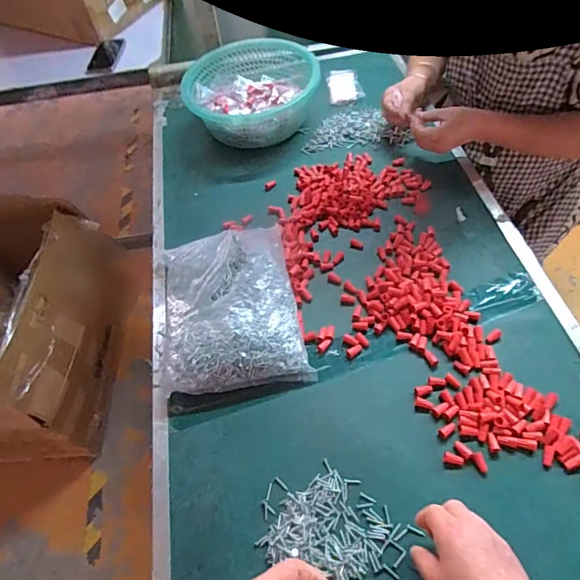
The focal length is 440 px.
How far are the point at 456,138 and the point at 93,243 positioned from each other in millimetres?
1082

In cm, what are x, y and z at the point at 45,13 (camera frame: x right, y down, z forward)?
(-69.7, -78.8, 125.3)

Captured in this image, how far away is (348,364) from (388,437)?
11.3cm

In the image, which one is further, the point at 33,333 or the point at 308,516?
the point at 33,333

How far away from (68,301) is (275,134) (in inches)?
32.12

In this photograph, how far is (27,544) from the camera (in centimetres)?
120.2

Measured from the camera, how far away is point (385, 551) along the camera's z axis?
0.48 meters

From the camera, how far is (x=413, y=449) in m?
0.55

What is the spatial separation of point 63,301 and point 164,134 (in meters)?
0.62

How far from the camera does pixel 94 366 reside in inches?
51.19

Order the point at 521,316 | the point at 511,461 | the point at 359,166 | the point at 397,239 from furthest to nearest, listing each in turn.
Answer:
1. the point at 359,166
2. the point at 397,239
3. the point at 521,316
4. the point at 511,461

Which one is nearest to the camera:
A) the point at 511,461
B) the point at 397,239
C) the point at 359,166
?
the point at 511,461

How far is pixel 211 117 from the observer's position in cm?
89.0

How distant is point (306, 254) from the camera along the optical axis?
2.385 ft

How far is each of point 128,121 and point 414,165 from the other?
6.564 feet

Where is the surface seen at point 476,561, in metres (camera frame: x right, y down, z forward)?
(0.164, 0.239, 0.386)

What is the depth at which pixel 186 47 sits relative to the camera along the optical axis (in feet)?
4.17

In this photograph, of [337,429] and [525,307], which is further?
[525,307]

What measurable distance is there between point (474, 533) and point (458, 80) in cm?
80.3

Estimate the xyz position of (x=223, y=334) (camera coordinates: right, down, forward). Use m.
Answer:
(-0.092, 0.062, 0.604)

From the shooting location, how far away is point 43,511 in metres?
1.24

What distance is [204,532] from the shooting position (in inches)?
20.40

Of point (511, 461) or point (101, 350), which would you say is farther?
point (101, 350)
